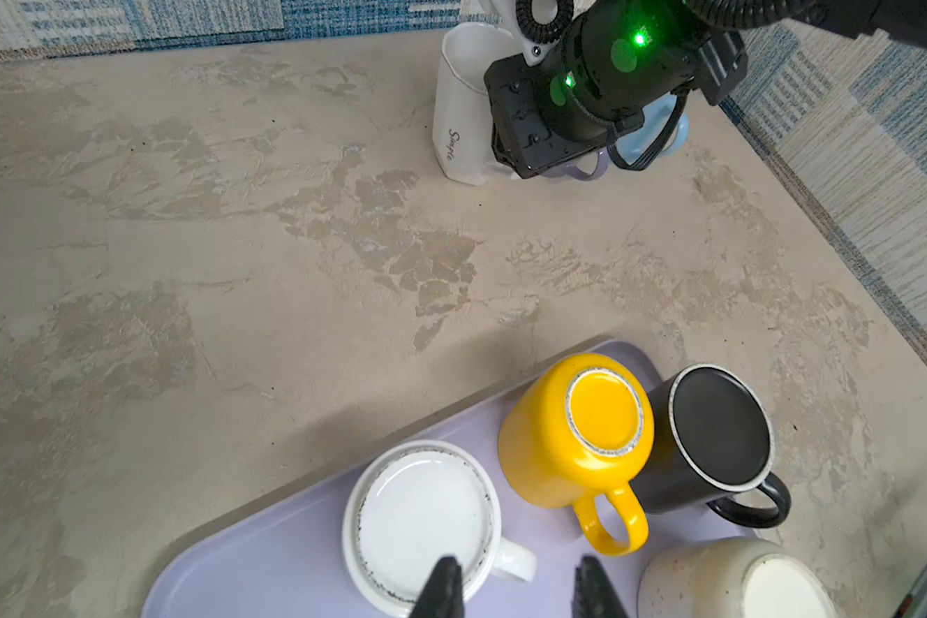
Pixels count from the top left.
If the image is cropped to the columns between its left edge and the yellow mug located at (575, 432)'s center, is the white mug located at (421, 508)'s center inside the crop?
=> Yes.
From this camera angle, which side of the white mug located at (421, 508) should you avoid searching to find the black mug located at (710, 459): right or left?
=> Left.
